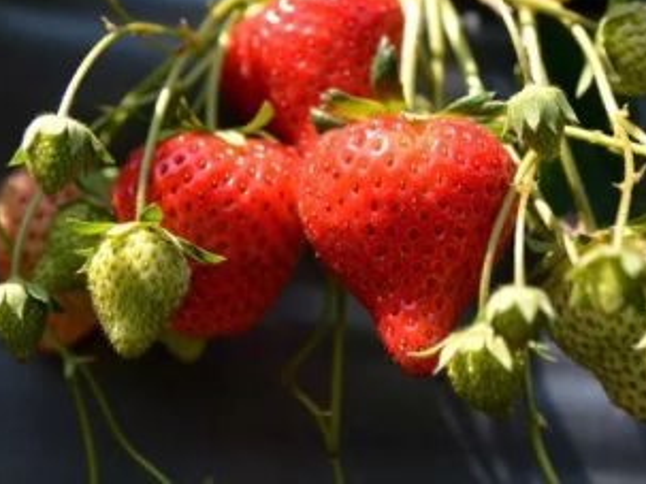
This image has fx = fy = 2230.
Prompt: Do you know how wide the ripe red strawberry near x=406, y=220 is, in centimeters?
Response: I'd put it at 3.4 centimetres.

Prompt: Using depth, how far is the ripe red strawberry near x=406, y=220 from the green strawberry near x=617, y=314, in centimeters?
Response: Straight line: 4.4 centimetres.

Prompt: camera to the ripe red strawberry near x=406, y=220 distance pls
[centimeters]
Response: Looks like 39.4 centimetres.

